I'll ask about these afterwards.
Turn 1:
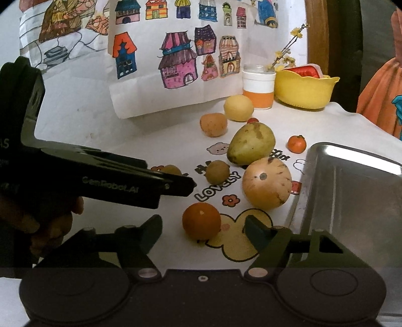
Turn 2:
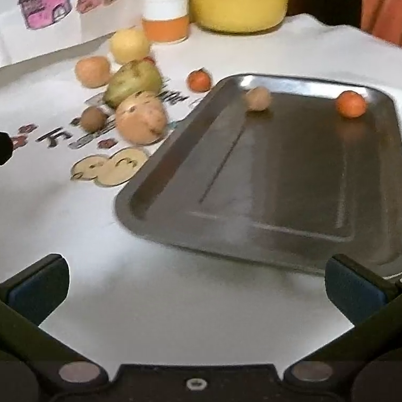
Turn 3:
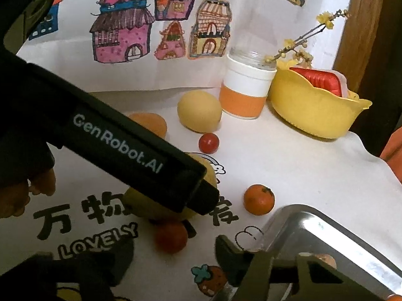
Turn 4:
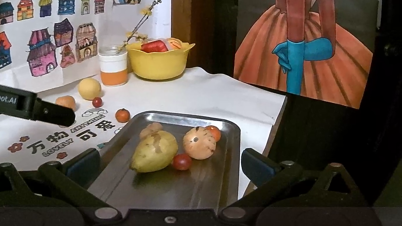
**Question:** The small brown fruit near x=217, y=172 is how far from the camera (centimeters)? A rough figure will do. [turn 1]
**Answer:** Roughly 21 centimetres.

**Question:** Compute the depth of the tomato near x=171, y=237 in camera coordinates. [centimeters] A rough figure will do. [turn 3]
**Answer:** Looks like 17 centimetres.

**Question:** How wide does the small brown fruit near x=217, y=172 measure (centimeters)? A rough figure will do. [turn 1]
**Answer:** Something like 3 centimetres.

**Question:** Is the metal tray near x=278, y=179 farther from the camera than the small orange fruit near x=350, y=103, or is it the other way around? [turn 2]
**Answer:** The small orange fruit is the farther one.

